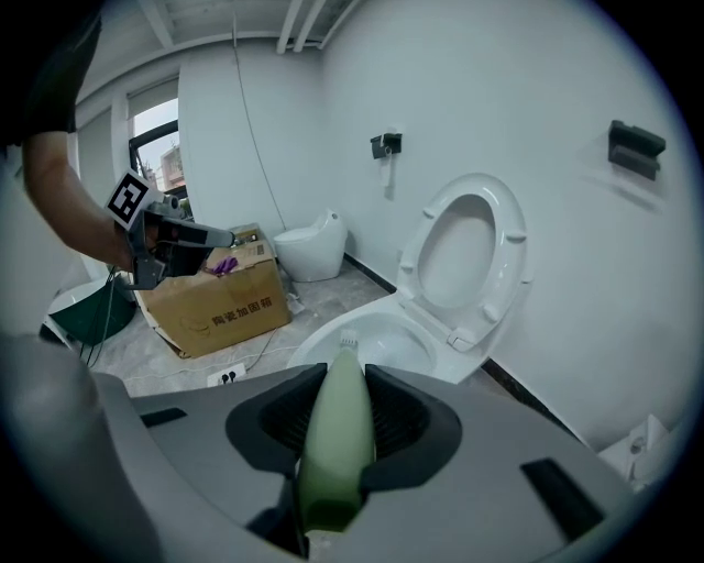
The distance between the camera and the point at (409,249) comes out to 0.53 metres.
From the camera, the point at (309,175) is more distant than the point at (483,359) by 1.27 metres.
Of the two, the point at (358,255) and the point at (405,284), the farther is the point at (358,255).
